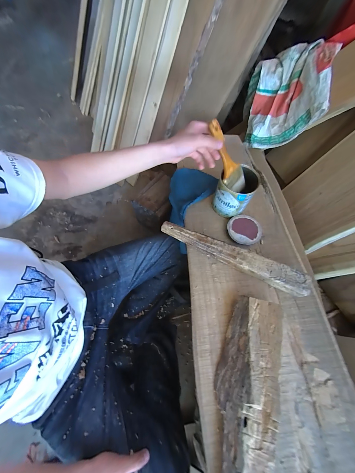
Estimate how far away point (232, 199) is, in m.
0.430
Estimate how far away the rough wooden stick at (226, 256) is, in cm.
43.1
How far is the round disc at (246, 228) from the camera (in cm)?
48.2
